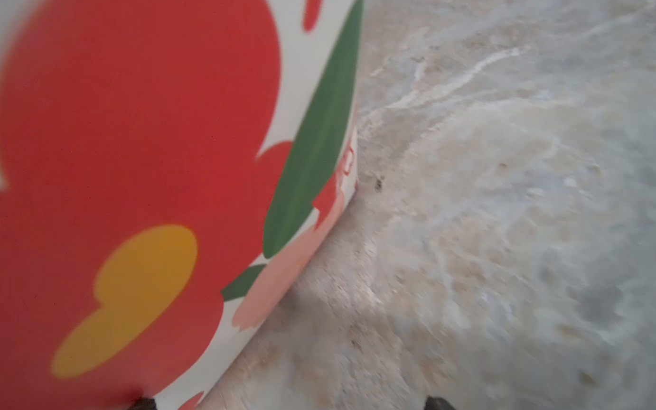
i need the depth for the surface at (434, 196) approx. 19cm
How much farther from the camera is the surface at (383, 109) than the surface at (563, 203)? approx. 6cm
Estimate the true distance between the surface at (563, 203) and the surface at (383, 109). approx. 12cm
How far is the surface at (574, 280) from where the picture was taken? approx. 15cm
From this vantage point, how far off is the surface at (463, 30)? approx. 26cm
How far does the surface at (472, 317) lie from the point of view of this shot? approx. 15cm
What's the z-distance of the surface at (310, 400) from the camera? approx. 15cm
